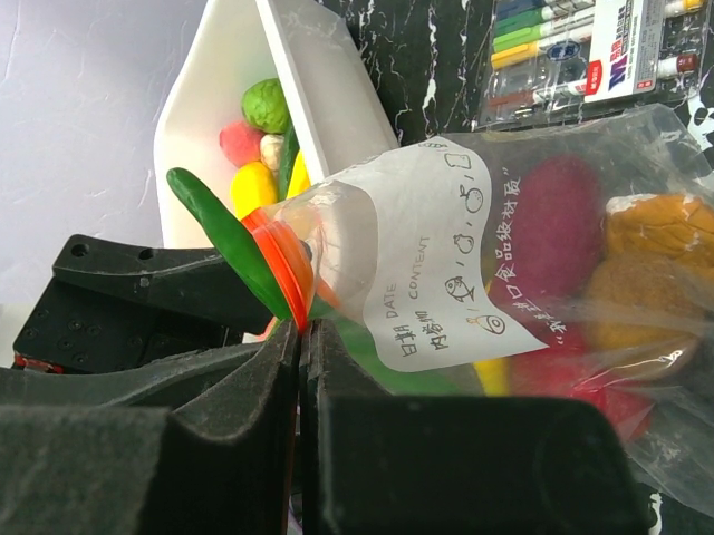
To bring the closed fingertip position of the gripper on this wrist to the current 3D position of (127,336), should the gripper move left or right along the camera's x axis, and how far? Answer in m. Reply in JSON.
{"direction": "left", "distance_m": 0.084}

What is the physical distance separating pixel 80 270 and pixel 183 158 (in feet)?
1.663

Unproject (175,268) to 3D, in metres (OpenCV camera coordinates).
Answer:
(-0.076, 0.000, 0.198)

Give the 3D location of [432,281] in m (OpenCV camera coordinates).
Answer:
(0.026, 0.005, 0.173)

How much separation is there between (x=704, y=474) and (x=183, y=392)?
0.270m

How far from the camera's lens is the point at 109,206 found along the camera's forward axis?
67.7 cm

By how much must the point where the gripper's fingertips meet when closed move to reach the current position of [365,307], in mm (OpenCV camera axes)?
(19, -6, 11)

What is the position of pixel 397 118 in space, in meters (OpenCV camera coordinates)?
(0.040, -0.150, 0.493)

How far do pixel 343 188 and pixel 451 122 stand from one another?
0.979 ft

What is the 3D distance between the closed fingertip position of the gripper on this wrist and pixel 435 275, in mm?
54

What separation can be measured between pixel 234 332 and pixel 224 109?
1.652ft

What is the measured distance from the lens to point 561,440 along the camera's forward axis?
33mm

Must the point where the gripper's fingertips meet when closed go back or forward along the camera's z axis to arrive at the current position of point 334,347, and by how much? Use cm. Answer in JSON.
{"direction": "back", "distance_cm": 3.1}

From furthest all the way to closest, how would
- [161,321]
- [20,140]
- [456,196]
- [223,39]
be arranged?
[20,140], [223,39], [161,321], [456,196]

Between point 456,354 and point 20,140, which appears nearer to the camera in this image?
point 456,354

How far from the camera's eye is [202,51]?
569 mm

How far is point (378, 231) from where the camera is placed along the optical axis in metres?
0.167

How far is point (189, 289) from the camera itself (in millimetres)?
200

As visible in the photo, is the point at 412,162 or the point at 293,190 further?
the point at 293,190

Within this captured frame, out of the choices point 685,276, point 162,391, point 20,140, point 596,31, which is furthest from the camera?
point 20,140

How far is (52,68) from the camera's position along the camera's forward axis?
2.022ft

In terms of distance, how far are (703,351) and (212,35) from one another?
0.554 m

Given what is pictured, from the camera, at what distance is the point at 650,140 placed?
298 mm

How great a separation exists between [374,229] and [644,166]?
20.9cm

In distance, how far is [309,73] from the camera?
16.51 inches

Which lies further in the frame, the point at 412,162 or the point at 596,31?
the point at 596,31

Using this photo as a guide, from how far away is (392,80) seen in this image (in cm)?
50.3
